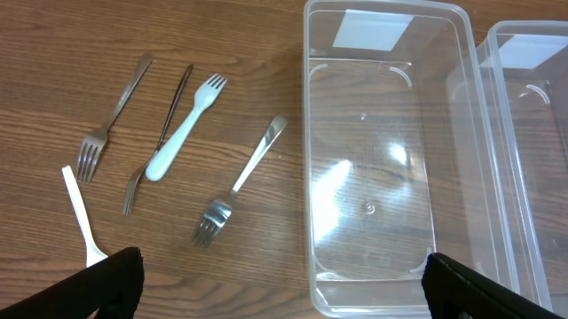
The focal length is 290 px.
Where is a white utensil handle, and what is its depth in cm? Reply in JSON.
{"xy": [162, 159], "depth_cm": 34.3}
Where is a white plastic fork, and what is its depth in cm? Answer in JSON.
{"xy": [208, 92], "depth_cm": 36.7}
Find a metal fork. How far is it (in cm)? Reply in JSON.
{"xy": [217, 213], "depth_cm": 33.6}
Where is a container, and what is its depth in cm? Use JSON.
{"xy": [524, 50], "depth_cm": 36.1}
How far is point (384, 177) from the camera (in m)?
0.37
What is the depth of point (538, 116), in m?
0.41
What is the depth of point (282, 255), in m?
0.33
